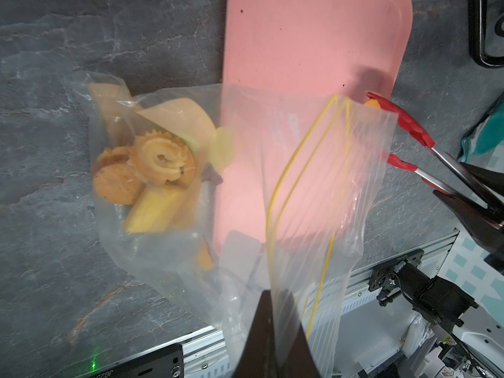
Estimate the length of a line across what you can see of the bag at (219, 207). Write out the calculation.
True span ~ 28.3 cm
Opposite edges: (205, 321), (235, 85)
Span in pixels = sqrt((235 - 205)**2 + (321 - 85)**2) = 238 px
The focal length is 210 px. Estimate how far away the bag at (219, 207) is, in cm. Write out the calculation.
Distance from the camera = focal length * true span / span in pixels = 210 * 28.3 / 238 = 25.0 cm
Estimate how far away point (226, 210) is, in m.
0.23
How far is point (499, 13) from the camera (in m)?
0.34
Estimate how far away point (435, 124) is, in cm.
38.1
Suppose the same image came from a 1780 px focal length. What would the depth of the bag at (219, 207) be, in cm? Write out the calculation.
Distance from the camera = focal length * true span / span in pixels = 1780 * 28.3 / 238 = 211.7 cm
